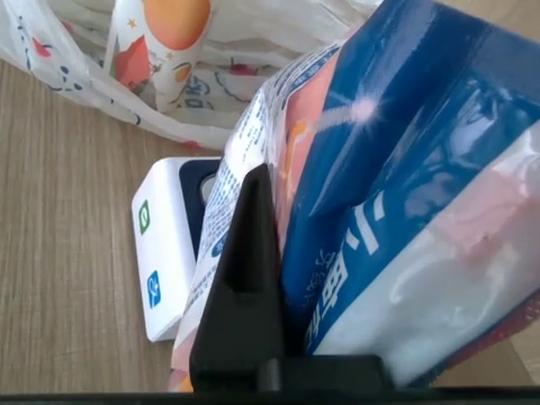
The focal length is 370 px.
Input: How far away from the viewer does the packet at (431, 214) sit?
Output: about 5.3 centimeters
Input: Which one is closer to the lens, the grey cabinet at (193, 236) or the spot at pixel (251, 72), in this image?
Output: No grey cabinet in view, so I can't say.
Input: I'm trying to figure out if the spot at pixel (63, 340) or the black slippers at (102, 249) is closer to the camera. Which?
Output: I don't see the black slippers anywhere in the frame.
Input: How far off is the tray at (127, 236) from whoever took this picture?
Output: I don't see the tray anywhere in the frame.
